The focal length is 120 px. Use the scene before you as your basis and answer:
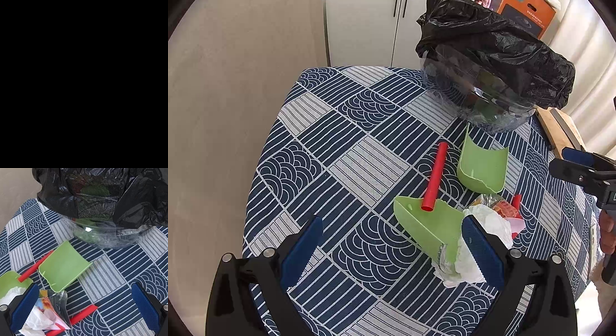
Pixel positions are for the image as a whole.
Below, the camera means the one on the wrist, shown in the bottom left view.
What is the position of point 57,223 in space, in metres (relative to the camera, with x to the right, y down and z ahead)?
(-0.071, -0.077, 0.300)

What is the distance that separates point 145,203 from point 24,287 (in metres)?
0.25

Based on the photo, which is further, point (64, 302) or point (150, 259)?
point (150, 259)

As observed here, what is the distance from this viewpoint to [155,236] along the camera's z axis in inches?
9.06

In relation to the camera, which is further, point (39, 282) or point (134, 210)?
point (39, 282)

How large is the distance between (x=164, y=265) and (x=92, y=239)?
6.36 inches

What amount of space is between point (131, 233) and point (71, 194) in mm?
110

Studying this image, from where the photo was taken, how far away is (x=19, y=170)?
18.95 inches

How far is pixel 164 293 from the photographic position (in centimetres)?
17.3

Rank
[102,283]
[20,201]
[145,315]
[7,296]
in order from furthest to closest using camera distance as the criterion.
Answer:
[20,201]
[102,283]
[7,296]
[145,315]

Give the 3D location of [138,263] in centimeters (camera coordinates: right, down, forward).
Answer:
(11.0, 2.2, 21.3)

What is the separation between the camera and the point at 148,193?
8.4 centimetres

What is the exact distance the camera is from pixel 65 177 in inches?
3.60

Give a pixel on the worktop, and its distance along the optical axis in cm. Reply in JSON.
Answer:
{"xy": [121, 277], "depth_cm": 20.8}

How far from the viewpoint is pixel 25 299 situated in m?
0.08

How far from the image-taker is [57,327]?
0.554 ft

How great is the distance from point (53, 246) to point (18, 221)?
7.97 inches

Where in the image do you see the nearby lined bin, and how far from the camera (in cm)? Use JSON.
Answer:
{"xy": [112, 189], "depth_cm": 8.6}

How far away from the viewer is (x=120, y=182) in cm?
7.7
